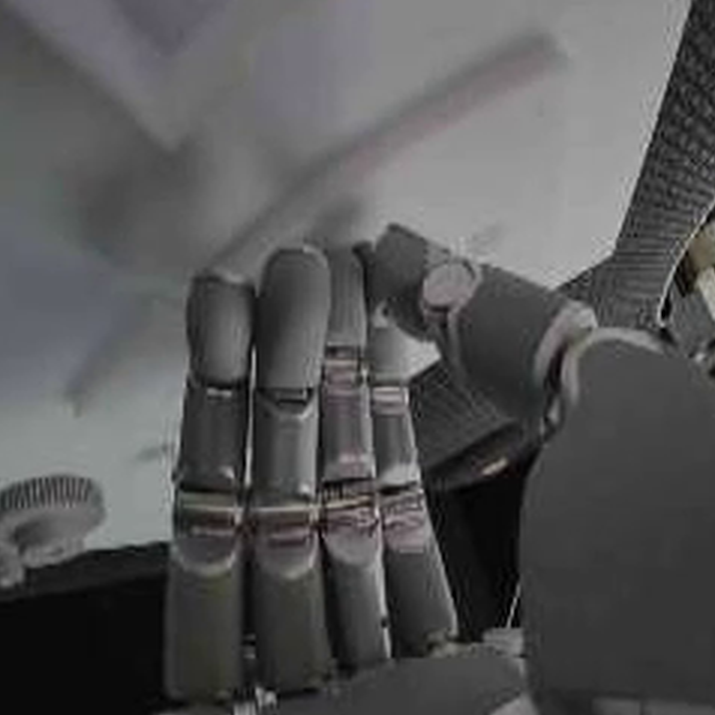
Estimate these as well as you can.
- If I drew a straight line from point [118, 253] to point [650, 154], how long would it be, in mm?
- 206mm
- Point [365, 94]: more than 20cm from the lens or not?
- No
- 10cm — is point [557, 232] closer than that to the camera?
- No
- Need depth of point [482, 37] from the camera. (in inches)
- 3.3in
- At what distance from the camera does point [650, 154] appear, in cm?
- 14.4cm
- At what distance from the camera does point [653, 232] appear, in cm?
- 21.7cm
